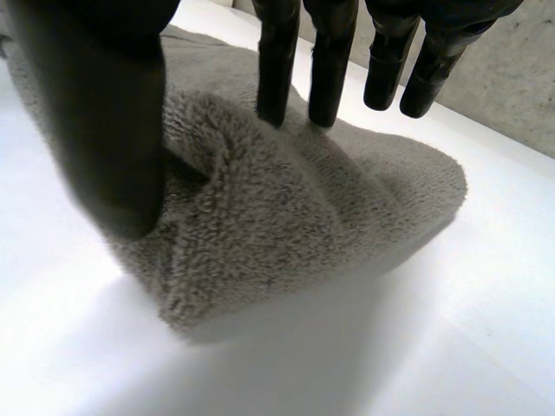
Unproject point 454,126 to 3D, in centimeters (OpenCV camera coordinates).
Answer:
(28.9, -12.7, 54.4)

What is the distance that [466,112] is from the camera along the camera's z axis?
61.2cm

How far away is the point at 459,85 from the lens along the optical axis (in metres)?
0.611

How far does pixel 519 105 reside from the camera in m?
0.557

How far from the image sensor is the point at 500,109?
0.576 metres

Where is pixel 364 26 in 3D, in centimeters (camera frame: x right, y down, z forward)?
(18.7, -37.1, 70.4)

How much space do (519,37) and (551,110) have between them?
0.415 feet

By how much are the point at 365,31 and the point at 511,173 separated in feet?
1.422

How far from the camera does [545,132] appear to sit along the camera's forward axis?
21.38 inches

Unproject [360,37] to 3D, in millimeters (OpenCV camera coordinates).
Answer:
(181, -353, 715)

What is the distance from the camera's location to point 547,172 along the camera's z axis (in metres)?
0.481

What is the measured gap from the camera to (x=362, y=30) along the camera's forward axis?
27.88 inches

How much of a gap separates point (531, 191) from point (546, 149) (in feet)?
0.667

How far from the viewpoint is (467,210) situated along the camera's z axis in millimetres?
332

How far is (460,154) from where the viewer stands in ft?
1.464
